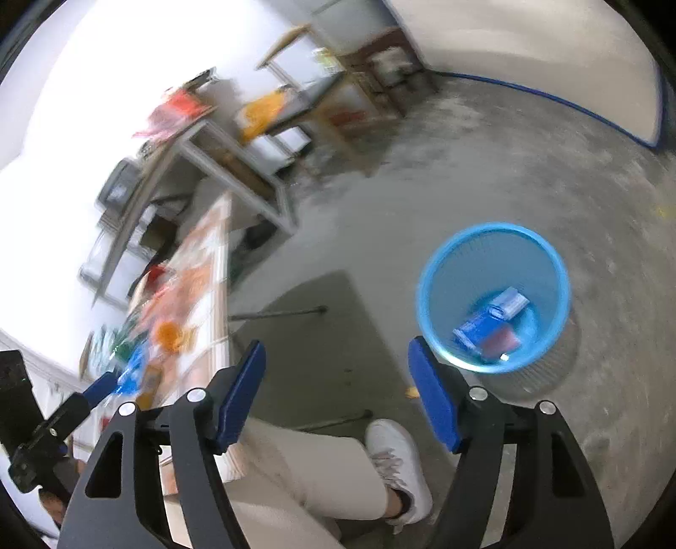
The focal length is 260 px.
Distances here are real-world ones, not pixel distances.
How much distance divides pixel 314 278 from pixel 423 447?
2.279 feet

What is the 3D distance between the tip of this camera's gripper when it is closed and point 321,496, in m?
0.307

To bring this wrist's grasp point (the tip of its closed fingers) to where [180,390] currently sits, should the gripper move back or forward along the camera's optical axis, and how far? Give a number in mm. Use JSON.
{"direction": "forward", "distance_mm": 124}

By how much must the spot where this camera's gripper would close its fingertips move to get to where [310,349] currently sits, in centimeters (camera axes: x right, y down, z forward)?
(-8.0, 19.0, 69.1)

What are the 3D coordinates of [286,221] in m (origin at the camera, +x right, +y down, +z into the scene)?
(-0.234, -0.279, 1.209)

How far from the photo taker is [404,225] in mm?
815

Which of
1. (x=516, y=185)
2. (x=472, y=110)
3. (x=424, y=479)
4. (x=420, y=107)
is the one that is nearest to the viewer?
(x=424, y=479)

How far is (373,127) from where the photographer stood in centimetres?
126.4

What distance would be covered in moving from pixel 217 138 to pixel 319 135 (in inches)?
23.77

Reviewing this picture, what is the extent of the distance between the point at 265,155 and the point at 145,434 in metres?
1.861

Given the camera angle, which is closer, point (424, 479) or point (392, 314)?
point (424, 479)

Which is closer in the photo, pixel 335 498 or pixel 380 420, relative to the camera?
pixel 335 498

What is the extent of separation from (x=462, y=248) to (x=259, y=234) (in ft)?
4.161

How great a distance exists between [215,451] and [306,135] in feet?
6.079

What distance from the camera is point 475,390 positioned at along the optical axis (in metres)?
0.074

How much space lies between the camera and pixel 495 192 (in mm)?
637

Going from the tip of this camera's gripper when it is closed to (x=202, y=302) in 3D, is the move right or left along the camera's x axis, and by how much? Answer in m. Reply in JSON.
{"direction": "left", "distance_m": 0.177}

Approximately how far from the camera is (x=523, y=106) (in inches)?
26.21

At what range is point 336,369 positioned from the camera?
0.722m

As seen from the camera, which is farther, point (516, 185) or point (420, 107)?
point (420, 107)

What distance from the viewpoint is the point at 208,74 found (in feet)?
4.338

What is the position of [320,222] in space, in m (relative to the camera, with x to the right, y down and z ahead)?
(-0.065, -0.253, 1.136)

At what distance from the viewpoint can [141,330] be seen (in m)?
0.356

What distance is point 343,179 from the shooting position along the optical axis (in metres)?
1.194

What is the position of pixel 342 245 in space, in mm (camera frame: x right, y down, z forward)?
(27, -128, 968)

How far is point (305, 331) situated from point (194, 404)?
2.691 ft

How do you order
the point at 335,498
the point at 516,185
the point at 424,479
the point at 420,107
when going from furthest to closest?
the point at 420,107 > the point at 516,185 > the point at 424,479 > the point at 335,498
